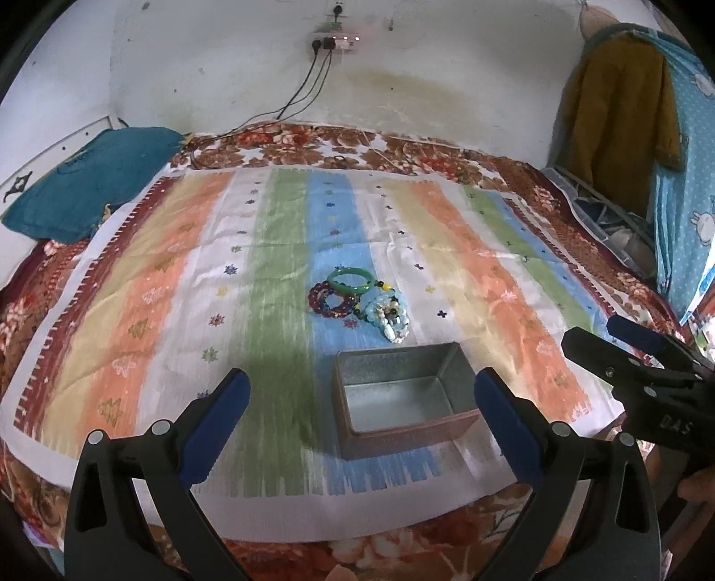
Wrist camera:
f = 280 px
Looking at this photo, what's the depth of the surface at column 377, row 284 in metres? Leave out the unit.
0.445
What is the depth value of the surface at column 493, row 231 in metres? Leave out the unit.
0.689
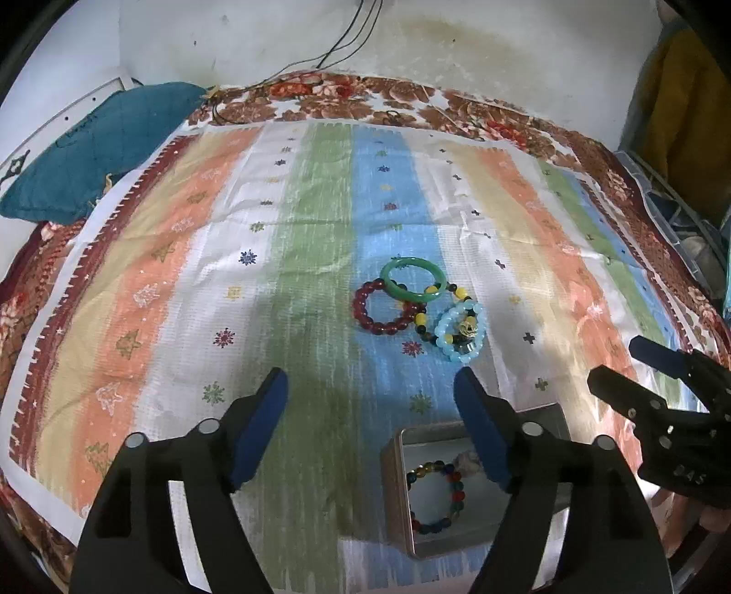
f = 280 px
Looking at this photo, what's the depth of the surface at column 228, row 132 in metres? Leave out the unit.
0.533
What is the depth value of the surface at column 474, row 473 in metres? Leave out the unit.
0.200
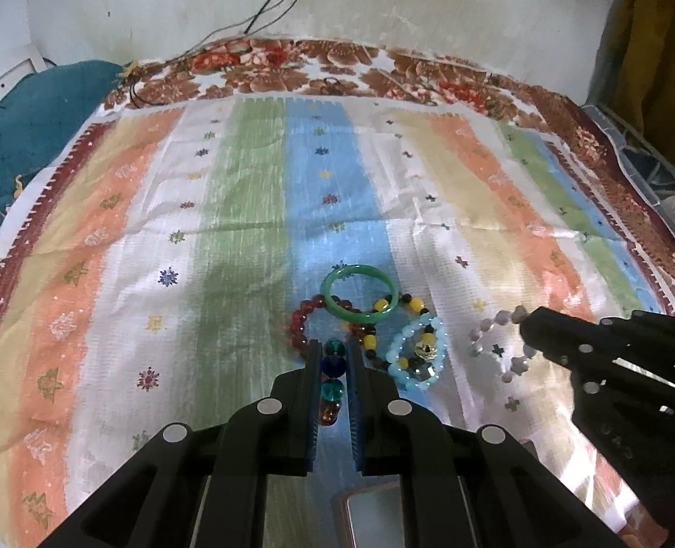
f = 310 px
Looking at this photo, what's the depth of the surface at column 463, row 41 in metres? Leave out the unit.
0.703
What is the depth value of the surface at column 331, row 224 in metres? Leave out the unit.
0.354
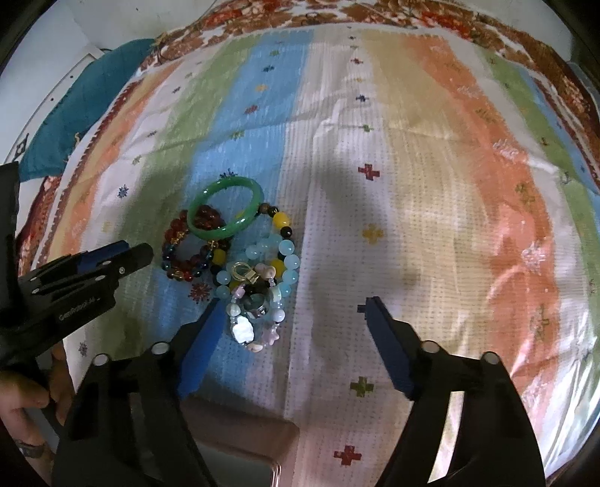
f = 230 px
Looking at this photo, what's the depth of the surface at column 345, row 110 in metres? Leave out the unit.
0.221
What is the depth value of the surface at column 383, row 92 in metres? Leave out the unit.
0.225
